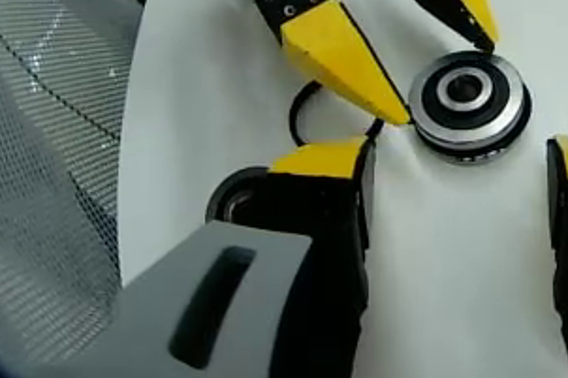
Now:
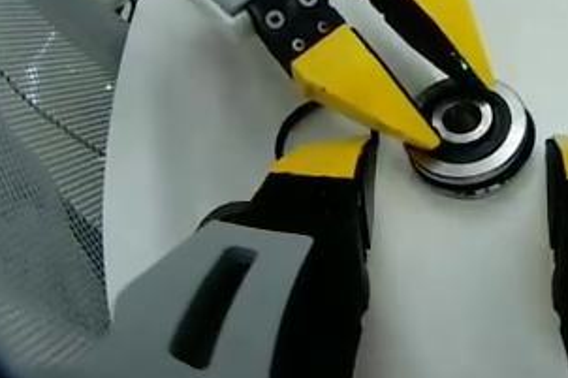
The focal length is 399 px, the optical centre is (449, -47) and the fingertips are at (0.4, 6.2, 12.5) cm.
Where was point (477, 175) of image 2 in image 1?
[477, 141]
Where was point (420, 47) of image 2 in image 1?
[430, 7]
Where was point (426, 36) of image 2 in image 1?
out of view
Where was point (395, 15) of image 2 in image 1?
out of view
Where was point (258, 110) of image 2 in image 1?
[263, 80]
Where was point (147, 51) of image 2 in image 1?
[162, 26]
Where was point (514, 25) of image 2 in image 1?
[517, 8]
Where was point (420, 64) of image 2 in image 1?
[428, 26]
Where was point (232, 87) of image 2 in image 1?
[240, 58]
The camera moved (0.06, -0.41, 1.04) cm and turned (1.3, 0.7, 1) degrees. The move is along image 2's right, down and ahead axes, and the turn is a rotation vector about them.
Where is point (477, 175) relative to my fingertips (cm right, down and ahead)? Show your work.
Same point in image 1: (477, 141)
Lens distortion: too large to triangulate
Estimated depth ≈ 10.7 cm
Right of the camera ≈ 0.9 cm
Down from the camera ≈ 6.7 cm
Offset = (right, down, depth) - fingertips = (0.9, 6.7, 10.7) - (0.4, 6.2, 12.5) = (0.5, 0.5, -1.8) cm
Between the fingers? yes
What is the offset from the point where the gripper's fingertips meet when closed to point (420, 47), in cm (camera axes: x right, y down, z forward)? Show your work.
Same point in image 1: (430, 7)
Lens distortion: too large to triangulate
Estimated depth ≈ 13.8 cm
Right of the camera = (x - centre x) × depth / focal length = (420 - 449) × 13.8 / 399 = -1.0 cm
Down from the camera = (y - centre y) × depth / focal length = (47 - (-47)) × 13.8 / 399 = 3.3 cm
Offset = (right, down, depth) - fingertips = (-1.0, 3.3, 13.8) - (0.4, 6.2, 12.5) = (-1.4, -2.9, 1.3) cm
Between the fingers? no
